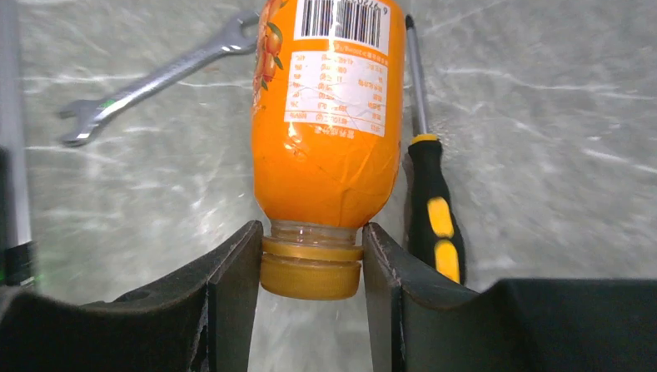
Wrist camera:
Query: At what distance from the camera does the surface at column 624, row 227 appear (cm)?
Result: Roughly 20.9 cm from the viewpoint.
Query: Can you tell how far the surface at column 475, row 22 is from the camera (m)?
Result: It's about 0.255 m away.
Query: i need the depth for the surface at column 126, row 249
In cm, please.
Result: I'd say 23.8 cm.
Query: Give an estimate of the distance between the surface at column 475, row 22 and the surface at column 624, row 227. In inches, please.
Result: It's about 6.4 in.
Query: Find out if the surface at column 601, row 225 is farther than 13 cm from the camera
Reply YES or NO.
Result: YES
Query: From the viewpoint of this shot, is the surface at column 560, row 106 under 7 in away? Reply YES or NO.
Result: NO
